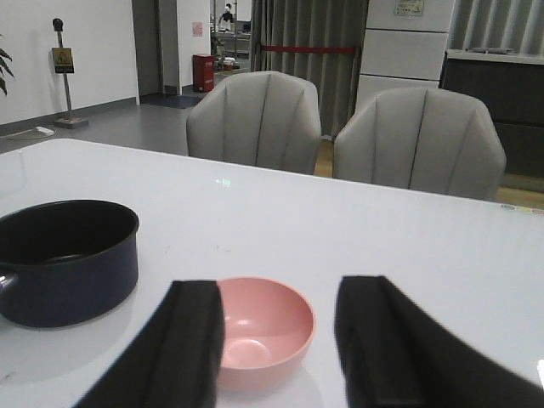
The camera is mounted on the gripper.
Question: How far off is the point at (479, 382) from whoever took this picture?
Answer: 0.07 metres

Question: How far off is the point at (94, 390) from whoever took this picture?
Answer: 0.07 metres

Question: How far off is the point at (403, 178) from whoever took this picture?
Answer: 1.34 metres

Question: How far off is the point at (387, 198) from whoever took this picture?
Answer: 0.87 metres

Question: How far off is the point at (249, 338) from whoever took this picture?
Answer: 0.46 metres

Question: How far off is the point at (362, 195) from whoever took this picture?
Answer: 0.88 metres

